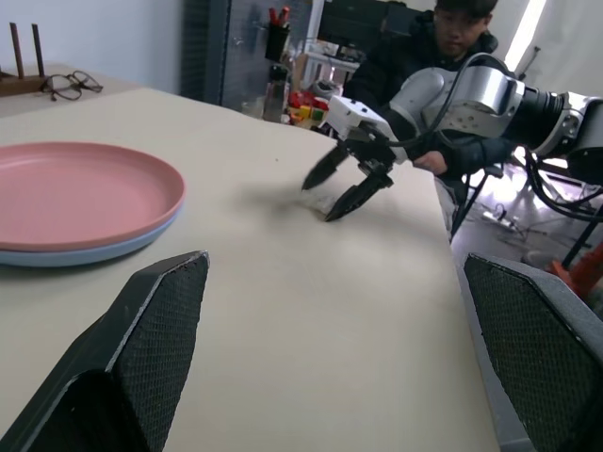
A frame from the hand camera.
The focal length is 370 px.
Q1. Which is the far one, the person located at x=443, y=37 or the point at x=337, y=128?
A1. the person located at x=443, y=37

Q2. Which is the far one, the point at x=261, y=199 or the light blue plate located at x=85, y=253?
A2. the point at x=261, y=199

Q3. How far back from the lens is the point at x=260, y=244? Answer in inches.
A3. 13.6 inches

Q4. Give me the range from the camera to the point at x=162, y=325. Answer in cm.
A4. 7.3 centimeters

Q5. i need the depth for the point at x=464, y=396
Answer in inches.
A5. 9.6 inches

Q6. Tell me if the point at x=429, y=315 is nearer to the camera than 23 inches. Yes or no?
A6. yes

